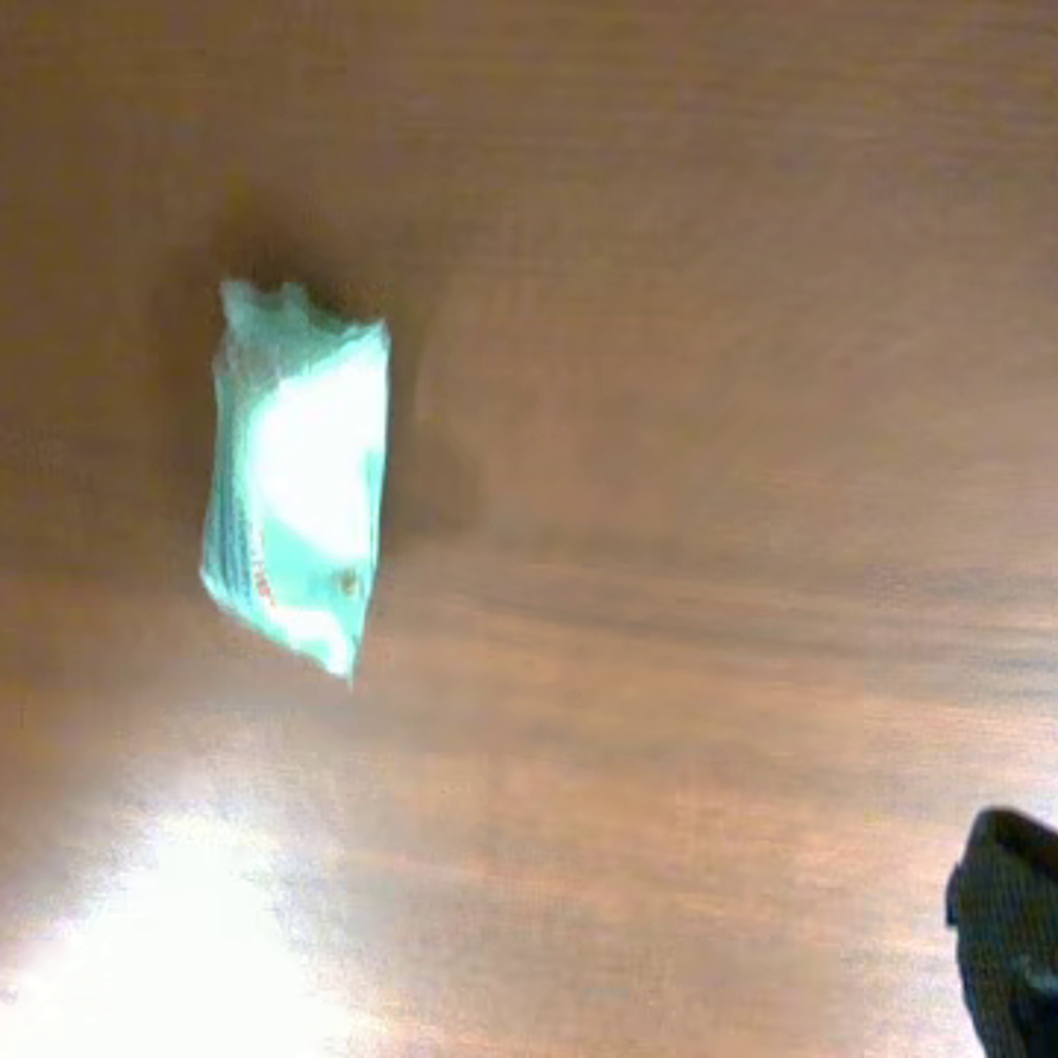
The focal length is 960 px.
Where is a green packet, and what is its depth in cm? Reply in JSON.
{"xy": [301, 365], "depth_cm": 27.8}
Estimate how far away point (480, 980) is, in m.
0.373
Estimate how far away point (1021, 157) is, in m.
0.277
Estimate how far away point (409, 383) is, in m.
0.322
